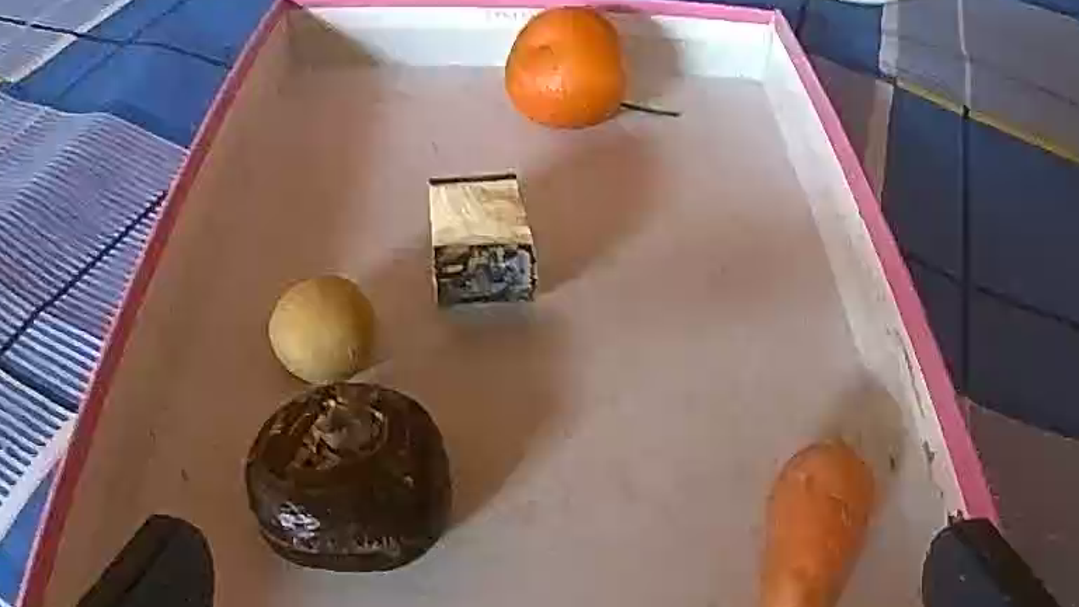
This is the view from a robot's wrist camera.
Which has less clearance from the photo's bottom edge, the yellowish ball or the carrot? Answer: the carrot
If this photo were rotated a full 360 degrees, would the yellowish ball end up to the left or right of the carrot? Answer: left
If I put my fingers on the left side of the carrot, from the camera's view, are they between the carrot and the dark brown round fruit at (x=348, y=478)? Answer: yes
In the camera image, which way should you not move to go from the mandarin at (x=561, y=67) toward the yellowish ball, right or left? Answer: right
In a vertically flipped version of this photo, is the dark brown round fruit at (x=348, y=478) on the left or right? Answer: left
